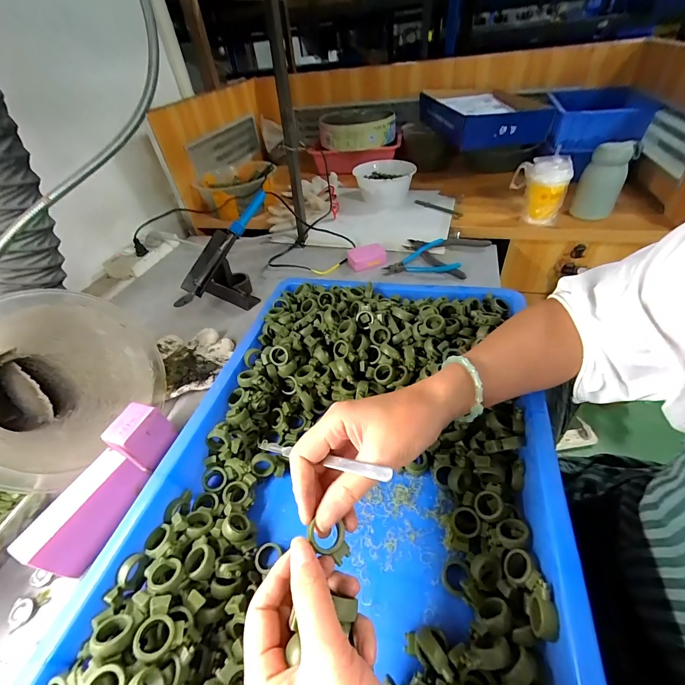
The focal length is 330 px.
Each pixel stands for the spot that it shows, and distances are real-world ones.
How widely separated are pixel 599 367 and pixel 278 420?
354 millimetres

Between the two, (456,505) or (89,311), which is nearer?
(456,505)

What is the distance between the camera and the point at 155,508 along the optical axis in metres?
0.316

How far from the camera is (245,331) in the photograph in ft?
2.033

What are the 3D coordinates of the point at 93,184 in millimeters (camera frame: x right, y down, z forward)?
(-620, -393, 817)

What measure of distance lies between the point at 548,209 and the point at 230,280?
693 millimetres

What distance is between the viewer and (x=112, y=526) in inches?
13.70

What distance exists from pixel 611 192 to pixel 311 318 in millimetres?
715

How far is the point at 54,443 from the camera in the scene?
41.1 centimetres

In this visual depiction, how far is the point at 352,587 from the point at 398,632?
0.365 feet

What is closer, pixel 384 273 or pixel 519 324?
pixel 519 324

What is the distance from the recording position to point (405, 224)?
2.738 ft

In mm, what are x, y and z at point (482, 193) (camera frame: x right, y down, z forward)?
(390, -415, 911)

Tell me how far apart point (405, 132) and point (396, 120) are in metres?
0.049

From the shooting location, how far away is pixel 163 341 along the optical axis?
0.575 metres

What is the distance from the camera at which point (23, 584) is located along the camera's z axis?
333mm

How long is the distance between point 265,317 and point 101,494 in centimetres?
27.3

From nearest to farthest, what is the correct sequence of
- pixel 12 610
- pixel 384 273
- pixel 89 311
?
pixel 12 610, pixel 89 311, pixel 384 273

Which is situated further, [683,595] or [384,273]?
[384,273]

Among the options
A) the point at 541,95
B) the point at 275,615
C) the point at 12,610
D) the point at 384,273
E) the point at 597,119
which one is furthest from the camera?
the point at 541,95

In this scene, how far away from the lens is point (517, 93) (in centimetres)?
94.4

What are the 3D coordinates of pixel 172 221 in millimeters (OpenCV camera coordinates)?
(-543, -387, 1049)

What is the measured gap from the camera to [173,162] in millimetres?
907
